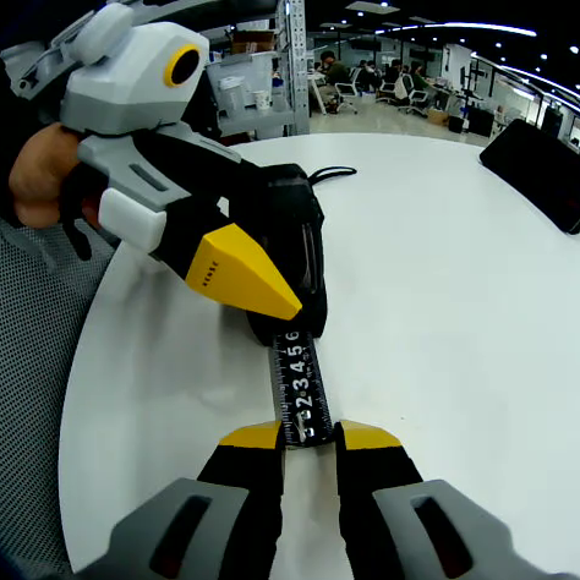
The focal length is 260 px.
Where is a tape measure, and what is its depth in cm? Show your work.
Pixel: (296, 378)
Opposite edges: (275, 394), (322, 383)
Size in pixels = sqrt((322 - 275)**2 + (394 - 383)**2) = 48 px
True size ~ 2.3 cm
Distance from the camera = focal length * true size / size in pixels = 260 * 2.3 / 48 = 12.5 cm
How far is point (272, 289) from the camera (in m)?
0.105
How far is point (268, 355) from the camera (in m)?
0.153
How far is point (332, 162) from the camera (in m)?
0.327
